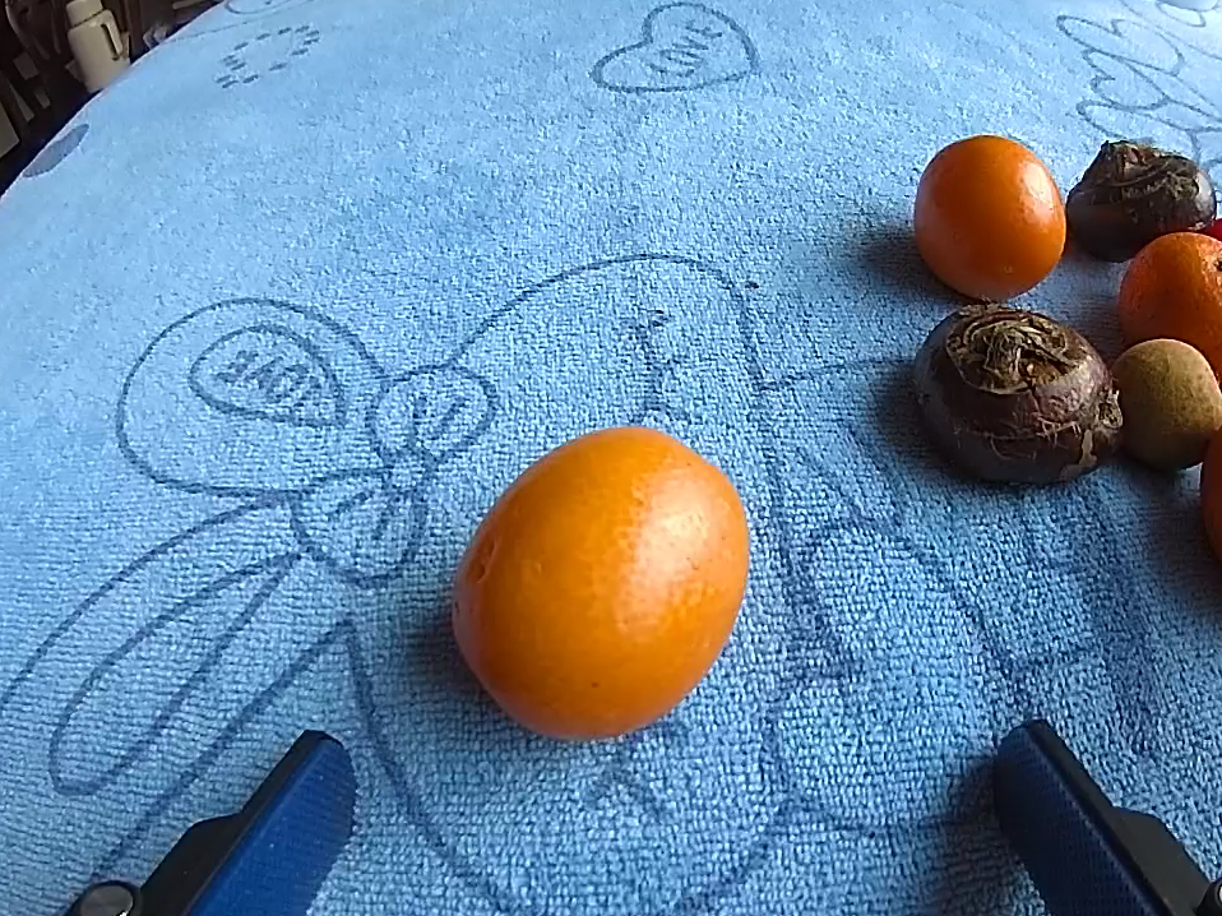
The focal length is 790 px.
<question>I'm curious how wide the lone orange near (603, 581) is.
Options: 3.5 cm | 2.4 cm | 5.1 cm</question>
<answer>3.5 cm</answer>
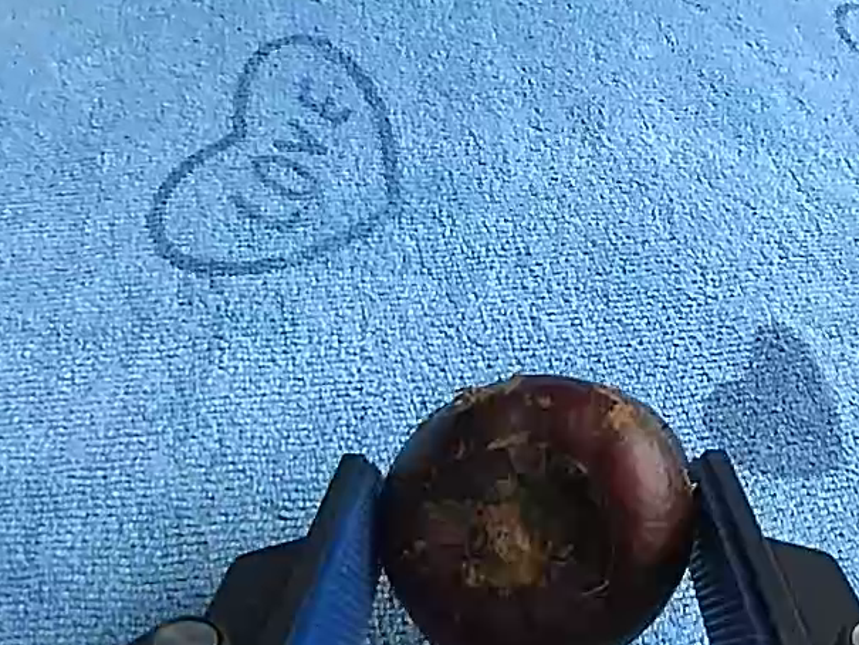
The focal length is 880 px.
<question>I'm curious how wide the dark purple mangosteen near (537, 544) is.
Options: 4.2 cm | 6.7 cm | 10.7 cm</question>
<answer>4.2 cm</answer>
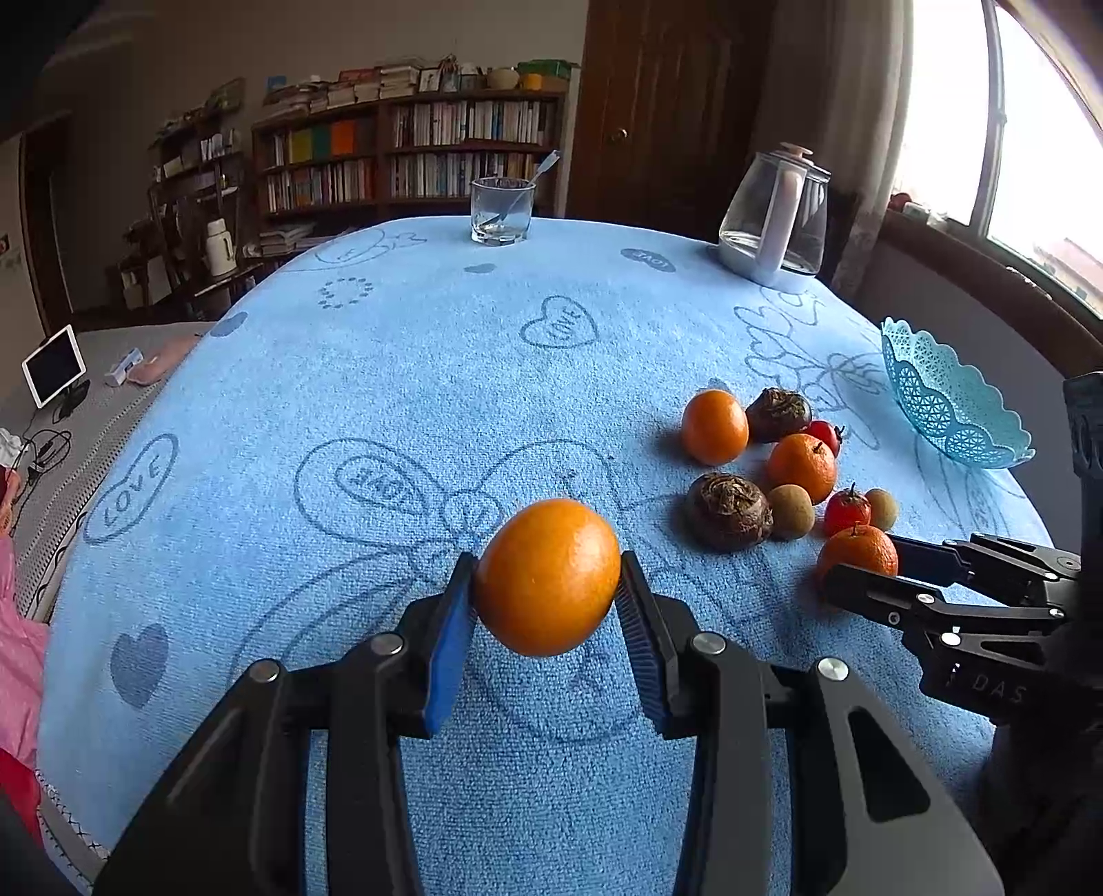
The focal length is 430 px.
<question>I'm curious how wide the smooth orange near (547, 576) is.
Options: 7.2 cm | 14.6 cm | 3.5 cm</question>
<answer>3.5 cm</answer>
